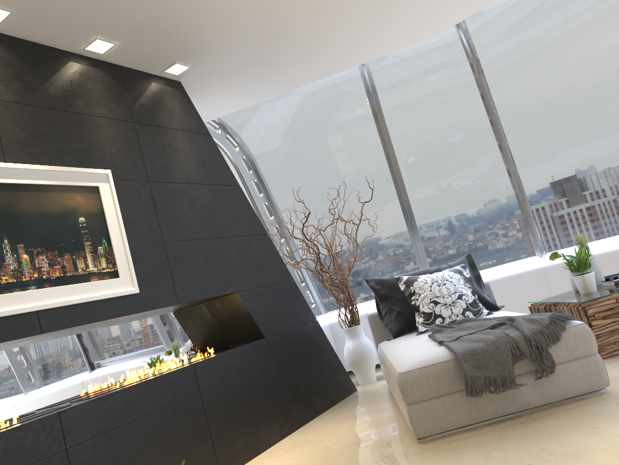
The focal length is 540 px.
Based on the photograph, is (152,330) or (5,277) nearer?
(5,277)

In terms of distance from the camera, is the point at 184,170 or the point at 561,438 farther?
the point at 184,170

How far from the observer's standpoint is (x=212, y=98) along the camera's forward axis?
4798 mm

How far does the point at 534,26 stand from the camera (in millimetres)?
5259

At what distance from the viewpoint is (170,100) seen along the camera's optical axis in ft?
13.5

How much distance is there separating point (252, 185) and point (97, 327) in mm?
3112

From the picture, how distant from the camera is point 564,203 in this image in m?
5.79

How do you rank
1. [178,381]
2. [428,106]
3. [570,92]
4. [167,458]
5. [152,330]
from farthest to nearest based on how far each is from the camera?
[428,106] → [570,92] → [152,330] → [178,381] → [167,458]

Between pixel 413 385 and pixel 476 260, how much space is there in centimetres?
351

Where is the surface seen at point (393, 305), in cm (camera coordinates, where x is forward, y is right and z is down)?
(466, 73, 63)

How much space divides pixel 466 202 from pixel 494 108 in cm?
107

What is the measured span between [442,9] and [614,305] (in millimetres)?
2609

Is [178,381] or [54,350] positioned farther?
[178,381]

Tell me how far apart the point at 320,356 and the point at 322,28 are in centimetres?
275

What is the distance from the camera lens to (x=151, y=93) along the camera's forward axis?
156 inches

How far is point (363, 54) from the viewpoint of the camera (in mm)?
4742

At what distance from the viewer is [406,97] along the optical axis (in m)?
5.95

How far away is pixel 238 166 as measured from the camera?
6.15 metres

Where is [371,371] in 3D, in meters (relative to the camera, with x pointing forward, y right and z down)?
(5.33, 0.62, 1.38)

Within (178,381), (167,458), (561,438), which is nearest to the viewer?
(561,438)

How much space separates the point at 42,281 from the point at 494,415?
102 inches

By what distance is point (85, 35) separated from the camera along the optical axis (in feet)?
10.9

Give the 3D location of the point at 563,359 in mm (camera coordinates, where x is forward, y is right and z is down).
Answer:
(3060, 1451, 723)
